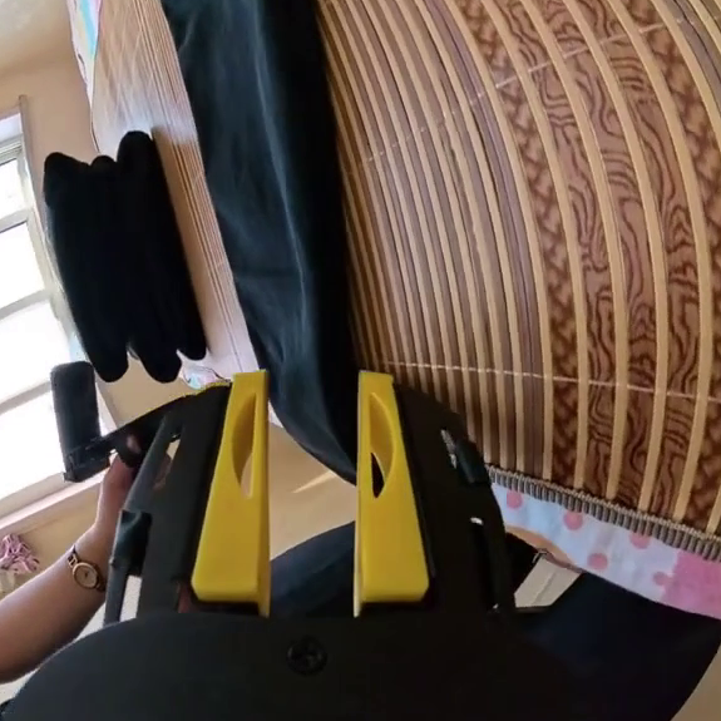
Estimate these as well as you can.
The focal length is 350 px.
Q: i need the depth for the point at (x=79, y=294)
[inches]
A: 13.0in.
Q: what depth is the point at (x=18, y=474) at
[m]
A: 0.995m.
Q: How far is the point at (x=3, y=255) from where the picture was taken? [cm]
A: 90.5cm.
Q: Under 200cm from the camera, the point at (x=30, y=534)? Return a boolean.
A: True
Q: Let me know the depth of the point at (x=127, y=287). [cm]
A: 37.1cm.
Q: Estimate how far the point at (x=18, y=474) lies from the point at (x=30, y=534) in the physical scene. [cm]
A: 28.0cm.
